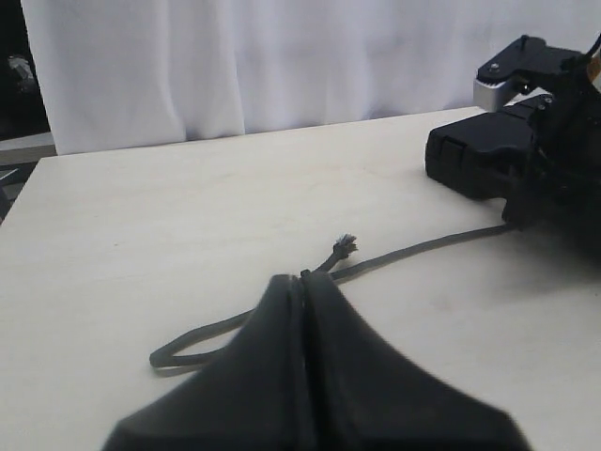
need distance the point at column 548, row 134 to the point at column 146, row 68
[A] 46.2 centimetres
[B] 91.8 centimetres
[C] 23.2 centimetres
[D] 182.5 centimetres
[A] 46.2 centimetres
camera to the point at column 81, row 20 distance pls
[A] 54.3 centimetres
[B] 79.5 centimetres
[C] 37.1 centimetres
[A] 54.3 centimetres
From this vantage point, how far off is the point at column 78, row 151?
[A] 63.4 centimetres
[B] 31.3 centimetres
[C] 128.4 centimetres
[A] 63.4 centimetres
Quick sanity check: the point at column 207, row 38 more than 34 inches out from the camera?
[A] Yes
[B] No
[B] No
